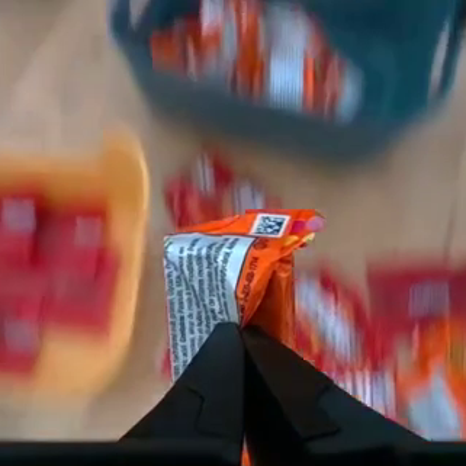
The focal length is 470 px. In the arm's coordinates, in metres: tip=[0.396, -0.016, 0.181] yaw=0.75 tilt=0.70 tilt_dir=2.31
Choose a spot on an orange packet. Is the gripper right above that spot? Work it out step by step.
Orange packet: at (225, 254)
Going straight down, the gripper lands at: (218, 402)
Offset right in the picture ≈ -0.004 m
Offset up in the picture ≈ 0.020 m
Picture right, in the arm's axes = (cos(yaw), sin(yaw)) = (cos(0.75), sin(0.75)) = (0.732, 0.682)
Picture up, in the arm's axes = (-sin(yaw), cos(yaw)) = (-0.682, 0.732)
Move = offset right × picture right + offset up × picture up = -0.004 × (0.732, 0.682) + 0.020 × (-0.682, 0.732) = (-0.017, 0.012) m
Goal = tip + move = (0.396, -0.016) + (-0.017, 0.012) = (0.379, -0.004) m
Distance to move = √((-0.017)² + 0.012²) = 0.021 m
Lined up (within 0.02 m)? 0.021 ≥ 0.02, so no
